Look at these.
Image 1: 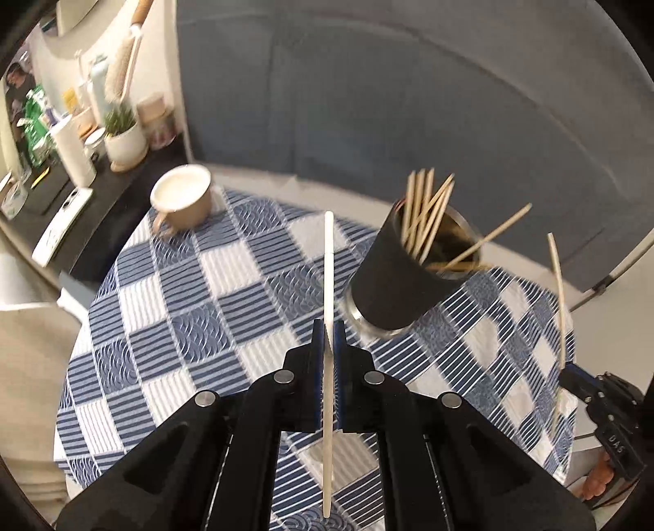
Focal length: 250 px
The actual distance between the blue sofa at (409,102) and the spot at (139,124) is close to four hundred fifty-one millimetres.
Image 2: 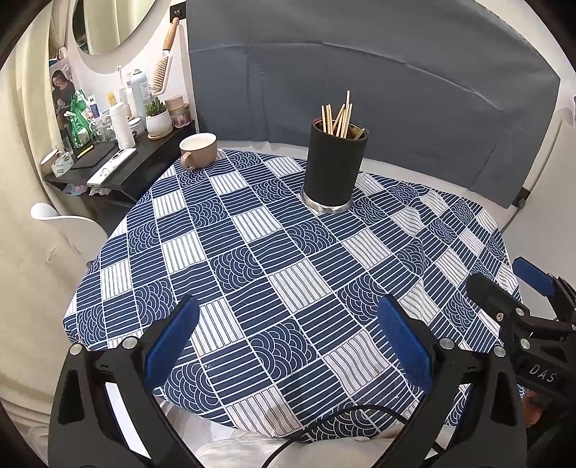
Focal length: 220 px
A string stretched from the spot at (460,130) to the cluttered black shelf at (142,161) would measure eight hundred sixty-seven millimetres.
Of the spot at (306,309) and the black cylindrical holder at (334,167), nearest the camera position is the spot at (306,309).
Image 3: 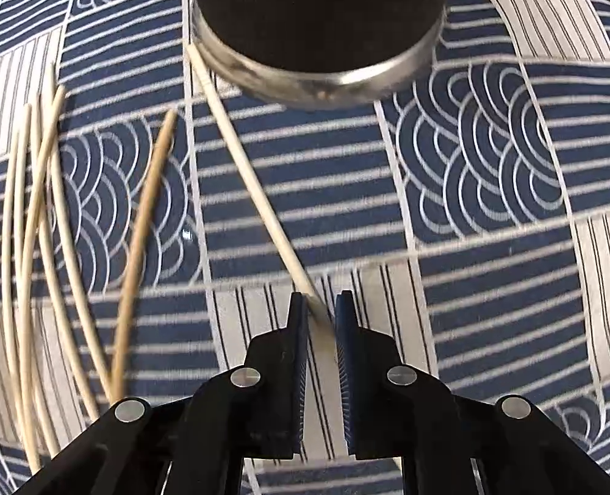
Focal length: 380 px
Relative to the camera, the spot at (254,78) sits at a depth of one hundred thirty-five millimetres.
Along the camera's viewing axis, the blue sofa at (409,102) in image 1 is two hundred ninety millimetres out.
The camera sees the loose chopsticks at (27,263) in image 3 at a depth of one hundred thirty-six millimetres.
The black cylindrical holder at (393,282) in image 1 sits two hundred forty-three millimetres from the camera.
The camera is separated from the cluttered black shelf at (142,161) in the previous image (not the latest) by four hundred fifty-five millimetres.
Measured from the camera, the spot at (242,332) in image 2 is two hundred eighty-four millimetres away.
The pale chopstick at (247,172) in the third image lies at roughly one hundred thirty-seven millimetres from the camera.
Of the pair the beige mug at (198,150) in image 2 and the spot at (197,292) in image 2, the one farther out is the beige mug at (198,150) in image 2.
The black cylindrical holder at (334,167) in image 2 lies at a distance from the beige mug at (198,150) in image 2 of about three hundred twenty-six millimetres.
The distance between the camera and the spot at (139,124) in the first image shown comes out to three hundred one millimetres.
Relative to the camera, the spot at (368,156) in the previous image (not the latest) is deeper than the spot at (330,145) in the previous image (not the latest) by two hundred forty-three millimetres.
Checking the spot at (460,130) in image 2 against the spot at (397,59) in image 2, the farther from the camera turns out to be the spot at (460,130) in image 2.
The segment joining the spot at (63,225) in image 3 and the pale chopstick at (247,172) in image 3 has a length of eighty-four millimetres.
